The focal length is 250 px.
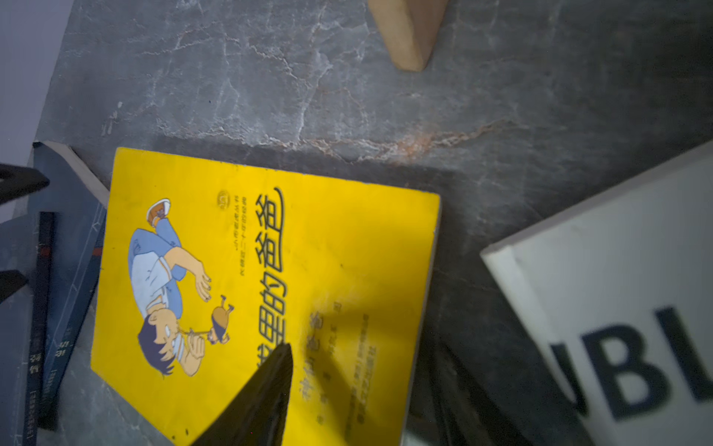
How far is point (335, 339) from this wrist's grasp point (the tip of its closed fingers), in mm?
10

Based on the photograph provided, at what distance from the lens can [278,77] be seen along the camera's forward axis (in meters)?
0.143

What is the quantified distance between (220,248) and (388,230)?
0.293ft

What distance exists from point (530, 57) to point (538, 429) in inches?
4.83

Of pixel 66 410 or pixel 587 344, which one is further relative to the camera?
pixel 66 410

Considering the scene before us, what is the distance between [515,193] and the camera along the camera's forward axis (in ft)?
0.301

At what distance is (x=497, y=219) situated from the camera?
0.093m

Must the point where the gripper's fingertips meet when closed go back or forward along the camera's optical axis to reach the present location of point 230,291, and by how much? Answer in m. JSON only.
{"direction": "forward", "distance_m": 0.027}

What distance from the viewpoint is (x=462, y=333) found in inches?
3.72

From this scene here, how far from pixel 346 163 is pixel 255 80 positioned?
0.271 feet

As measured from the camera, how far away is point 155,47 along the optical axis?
0.197m

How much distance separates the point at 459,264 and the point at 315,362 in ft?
0.223

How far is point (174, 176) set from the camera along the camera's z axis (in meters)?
0.143

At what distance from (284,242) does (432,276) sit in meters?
0.063

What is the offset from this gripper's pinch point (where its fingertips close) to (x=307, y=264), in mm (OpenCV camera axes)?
(-21, -31, 8)

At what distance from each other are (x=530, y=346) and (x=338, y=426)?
0.075 m

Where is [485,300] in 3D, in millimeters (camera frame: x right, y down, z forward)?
(46, 29, 93)

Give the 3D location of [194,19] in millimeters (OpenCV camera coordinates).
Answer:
(-120, -132, 180)

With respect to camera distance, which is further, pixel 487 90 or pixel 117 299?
pixel 117 299

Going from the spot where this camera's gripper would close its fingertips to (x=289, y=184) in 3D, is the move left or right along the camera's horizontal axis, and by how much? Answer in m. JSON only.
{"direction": "left", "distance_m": 0.030}

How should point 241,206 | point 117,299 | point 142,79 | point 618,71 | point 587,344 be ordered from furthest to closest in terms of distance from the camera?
1. point 142,79
2. point 117,299
3. point 241,206
4. point 618,71
5. point 587,344

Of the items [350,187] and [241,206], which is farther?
[241,206]

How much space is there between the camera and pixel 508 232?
9.1 centimetres

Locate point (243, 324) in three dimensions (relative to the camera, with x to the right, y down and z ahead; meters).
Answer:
(-0.055, 0.048, 0.117)

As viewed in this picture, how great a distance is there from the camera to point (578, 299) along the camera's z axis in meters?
0.051

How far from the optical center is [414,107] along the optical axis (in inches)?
4.32

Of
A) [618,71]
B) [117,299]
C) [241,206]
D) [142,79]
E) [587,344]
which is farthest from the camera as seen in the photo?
[142,79]
